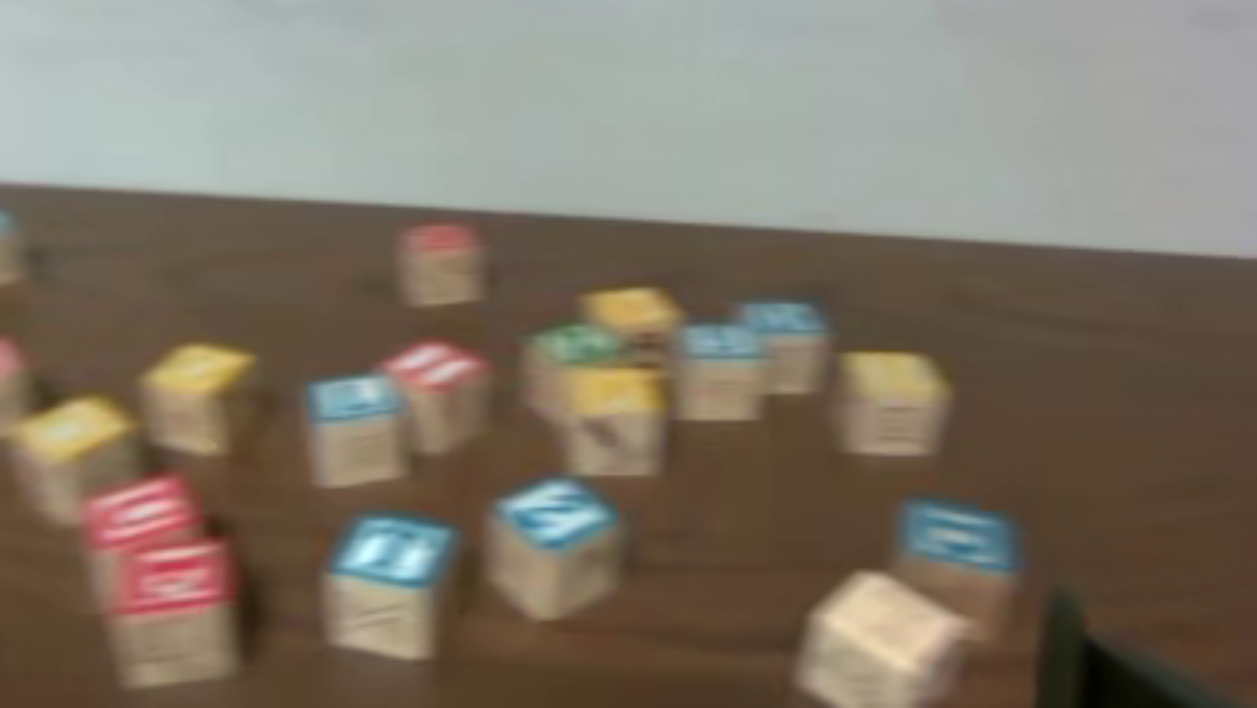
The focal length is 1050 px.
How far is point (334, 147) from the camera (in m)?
0.615
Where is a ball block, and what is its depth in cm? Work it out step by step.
Position in the image: (883, 641)
Endpoints: (819, 611), (937, 690)
Span in pixels = sqrt((937 - 819)^2 + (690 - 611)^2) = 142 px
Real span: about 3.9 cm
Distance = focal length * real span / span in pixels = 1050 * 3.9 / 142 = 28.8 cm
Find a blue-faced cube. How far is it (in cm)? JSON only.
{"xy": [954, 551], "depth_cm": 32.5}
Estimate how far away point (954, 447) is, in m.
0.429
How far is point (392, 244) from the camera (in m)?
0.583
